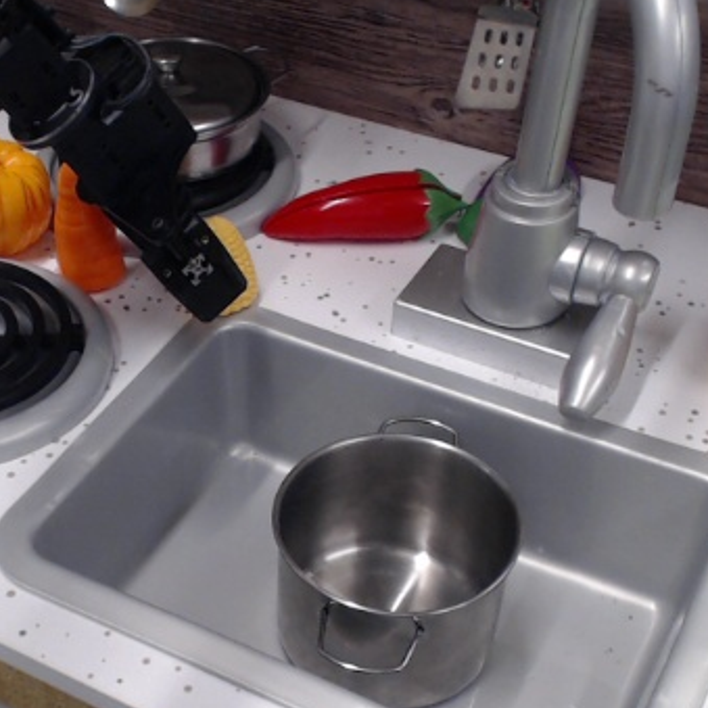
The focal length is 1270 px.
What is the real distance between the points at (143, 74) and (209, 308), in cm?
10.2
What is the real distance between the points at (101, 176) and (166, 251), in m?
0.039
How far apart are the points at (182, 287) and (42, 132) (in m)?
0.082
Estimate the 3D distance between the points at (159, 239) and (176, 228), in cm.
0.8
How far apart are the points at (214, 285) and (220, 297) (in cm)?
0.7
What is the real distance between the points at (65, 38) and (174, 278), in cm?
9.9
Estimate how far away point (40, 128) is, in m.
0.479
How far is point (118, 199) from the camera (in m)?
0.509
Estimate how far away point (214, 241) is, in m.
0.509
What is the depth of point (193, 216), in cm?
50.5
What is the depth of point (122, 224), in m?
0.567
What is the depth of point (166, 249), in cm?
50.1
